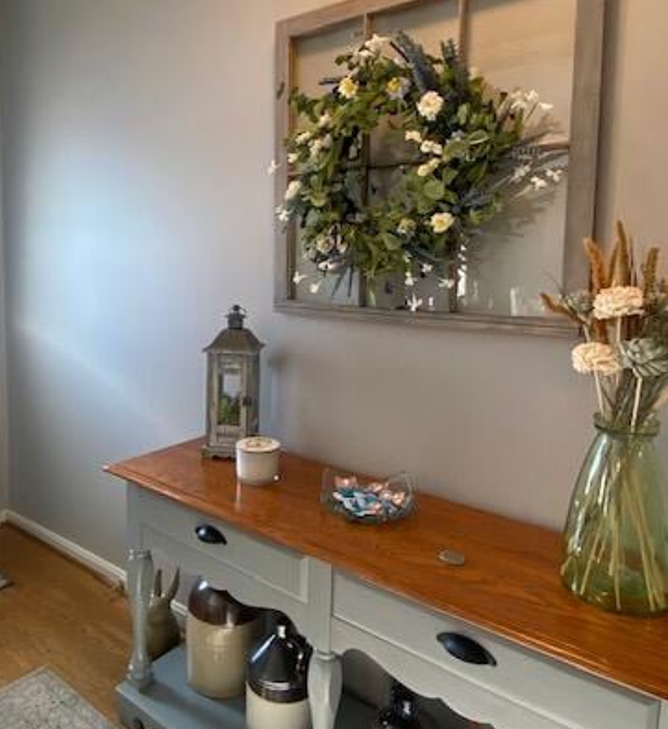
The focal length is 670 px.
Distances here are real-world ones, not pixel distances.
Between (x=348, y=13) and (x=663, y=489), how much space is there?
4.41ft

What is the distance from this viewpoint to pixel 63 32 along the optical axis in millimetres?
2652

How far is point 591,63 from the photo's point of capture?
1.43 metres

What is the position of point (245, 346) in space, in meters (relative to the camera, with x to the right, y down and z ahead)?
(-0.24, -0.04, 1.81)

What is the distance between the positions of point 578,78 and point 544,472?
82cm

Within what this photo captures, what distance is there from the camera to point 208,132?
84.3 inches

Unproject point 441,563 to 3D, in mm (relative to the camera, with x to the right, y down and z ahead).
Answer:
(211, 394, 1288)

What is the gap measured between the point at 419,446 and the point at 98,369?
1.47 metres

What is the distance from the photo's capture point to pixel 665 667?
981mm

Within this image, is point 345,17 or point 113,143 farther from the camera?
point 113,143

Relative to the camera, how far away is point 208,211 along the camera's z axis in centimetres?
216

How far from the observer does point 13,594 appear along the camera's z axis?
8.30 ft

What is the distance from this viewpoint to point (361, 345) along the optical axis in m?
1.82

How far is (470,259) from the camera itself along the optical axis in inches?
63.2

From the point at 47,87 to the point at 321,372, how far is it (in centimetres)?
178

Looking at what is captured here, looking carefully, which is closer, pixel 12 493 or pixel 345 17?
pixel 345 17

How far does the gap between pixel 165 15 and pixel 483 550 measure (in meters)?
1.94

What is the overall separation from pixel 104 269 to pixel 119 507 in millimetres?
937

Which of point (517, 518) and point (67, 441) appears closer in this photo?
point (517, 518)

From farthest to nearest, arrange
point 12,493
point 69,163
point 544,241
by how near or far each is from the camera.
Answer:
point 12,493
point 69,163
point 544,241

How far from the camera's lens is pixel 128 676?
73.7 inches

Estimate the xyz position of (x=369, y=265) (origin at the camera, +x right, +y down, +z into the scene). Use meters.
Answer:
(0.08, -0.23, 1.62)

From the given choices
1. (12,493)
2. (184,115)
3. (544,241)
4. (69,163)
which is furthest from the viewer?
(12,493)
